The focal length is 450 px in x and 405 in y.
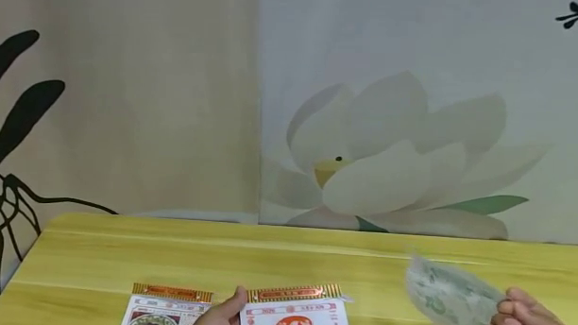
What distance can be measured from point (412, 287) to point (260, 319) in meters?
0.200

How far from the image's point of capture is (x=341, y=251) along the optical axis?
750 mm

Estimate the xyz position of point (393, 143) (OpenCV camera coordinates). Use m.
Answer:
(0.151, -0.029, 0.723)

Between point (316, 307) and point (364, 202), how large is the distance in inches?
11.70

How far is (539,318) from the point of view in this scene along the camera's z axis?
17.53 inches

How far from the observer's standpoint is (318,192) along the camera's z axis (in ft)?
2.558

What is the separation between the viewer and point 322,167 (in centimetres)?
74.9

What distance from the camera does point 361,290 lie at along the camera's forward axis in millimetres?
713

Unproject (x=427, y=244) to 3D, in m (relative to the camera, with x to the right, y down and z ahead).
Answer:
(0.217, 0.148, 0.772)

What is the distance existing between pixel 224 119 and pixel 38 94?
0.285m

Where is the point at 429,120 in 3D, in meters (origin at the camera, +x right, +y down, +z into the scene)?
(0.191, -0.063, 0.693)

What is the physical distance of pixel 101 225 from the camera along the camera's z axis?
2.559 ft

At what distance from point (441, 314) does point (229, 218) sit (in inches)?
15.29

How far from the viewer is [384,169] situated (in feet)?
2.474

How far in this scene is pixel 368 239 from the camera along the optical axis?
79.0cm

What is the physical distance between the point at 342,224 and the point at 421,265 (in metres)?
0.251

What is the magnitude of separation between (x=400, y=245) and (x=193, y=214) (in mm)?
352

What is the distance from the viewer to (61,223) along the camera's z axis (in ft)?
2.533
